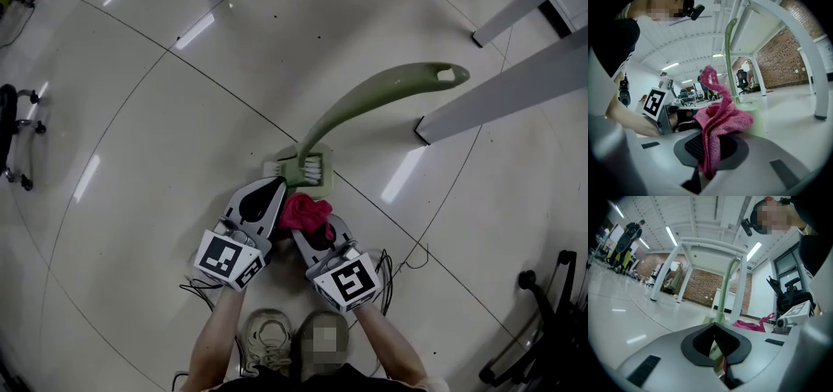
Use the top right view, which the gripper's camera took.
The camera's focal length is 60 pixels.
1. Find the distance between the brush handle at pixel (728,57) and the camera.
14 cm.
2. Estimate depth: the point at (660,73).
331 cm.
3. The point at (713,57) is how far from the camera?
345 cm.
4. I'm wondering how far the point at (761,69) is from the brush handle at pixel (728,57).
298 cm.
